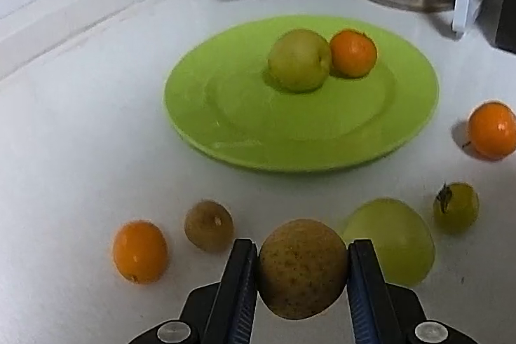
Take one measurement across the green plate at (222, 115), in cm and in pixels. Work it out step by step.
Physical size ≈ 21.7 cm
Edge pixels: (163, 94), (438, 94)
Apparent size = 438 - 163 = 275 px
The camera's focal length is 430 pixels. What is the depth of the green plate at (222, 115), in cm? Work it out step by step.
Distance from the camera = focal length × physical size / apparent size = 430 × 21.7 / 275 = 33.9 cm
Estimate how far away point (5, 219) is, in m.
0.26
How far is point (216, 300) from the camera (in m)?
0.09
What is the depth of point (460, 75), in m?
0.38
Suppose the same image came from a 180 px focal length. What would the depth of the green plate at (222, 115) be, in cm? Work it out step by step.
Distance from the camera = focal length × physical size / apparent size = 180 × 21.7 / 275 = 14.2 cm
